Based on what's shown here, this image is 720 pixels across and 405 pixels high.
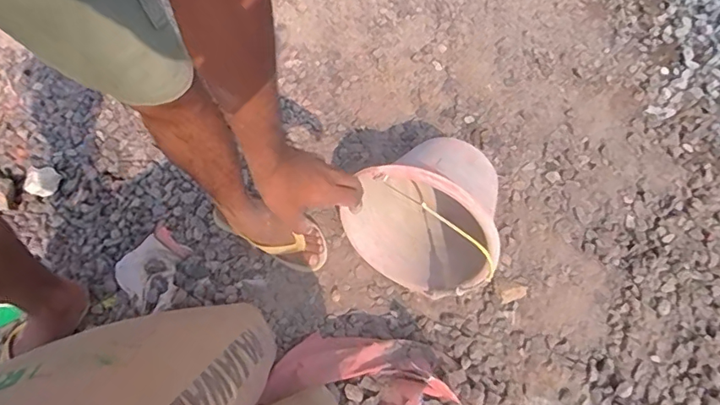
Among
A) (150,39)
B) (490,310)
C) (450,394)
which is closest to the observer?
(150,39)

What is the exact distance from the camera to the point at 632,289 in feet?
3.352

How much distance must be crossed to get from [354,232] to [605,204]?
0.571 meters

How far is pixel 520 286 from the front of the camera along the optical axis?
39.75 inches

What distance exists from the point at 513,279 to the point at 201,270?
62.7 cm

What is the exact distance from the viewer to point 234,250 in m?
1.000

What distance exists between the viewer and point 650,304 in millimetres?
1010

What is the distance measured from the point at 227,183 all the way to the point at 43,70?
0.775 metres

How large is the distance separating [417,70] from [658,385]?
86.8 centimetres

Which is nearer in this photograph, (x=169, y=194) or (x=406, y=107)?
(x=169, y=194)

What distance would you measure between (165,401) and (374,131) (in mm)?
825

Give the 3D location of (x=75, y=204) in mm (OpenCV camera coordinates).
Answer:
(-610, 4, 1078)

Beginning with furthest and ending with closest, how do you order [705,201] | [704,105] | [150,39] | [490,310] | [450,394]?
[704,105]
[705,201]
[490,310]
[450,394]
[150,39]

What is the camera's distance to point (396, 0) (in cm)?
134.6

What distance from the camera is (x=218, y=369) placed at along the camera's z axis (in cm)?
57.7

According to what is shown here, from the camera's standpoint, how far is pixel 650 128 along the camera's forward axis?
4.012ft

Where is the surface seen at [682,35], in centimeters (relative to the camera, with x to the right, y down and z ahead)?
(87.2, -45.3, 134.6)

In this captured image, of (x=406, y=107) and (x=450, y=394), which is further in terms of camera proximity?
(x=406, y=107)

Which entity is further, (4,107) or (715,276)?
(4,107)

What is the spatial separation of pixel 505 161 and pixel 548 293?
31.3cm

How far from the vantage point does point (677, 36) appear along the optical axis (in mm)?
1346

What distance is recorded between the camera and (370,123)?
3.914 ft

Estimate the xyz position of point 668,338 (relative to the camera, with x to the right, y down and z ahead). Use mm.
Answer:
(608, 269, 984)
